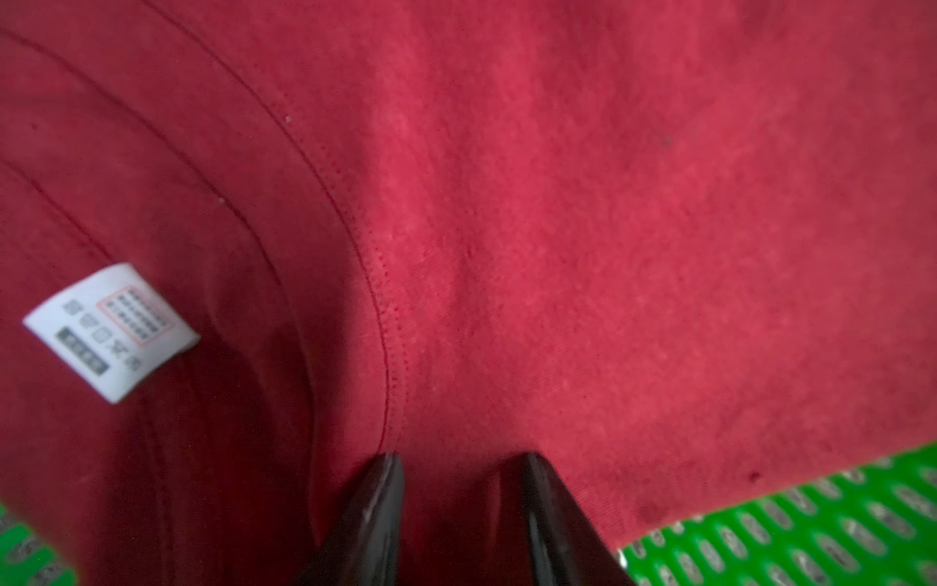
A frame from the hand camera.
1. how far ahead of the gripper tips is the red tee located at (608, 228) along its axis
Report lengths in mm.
18
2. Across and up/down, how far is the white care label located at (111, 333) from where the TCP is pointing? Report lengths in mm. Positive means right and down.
[-88, -41]
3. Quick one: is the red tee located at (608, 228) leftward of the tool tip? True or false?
False.
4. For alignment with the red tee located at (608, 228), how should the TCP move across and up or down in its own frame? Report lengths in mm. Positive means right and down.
[37, -62]
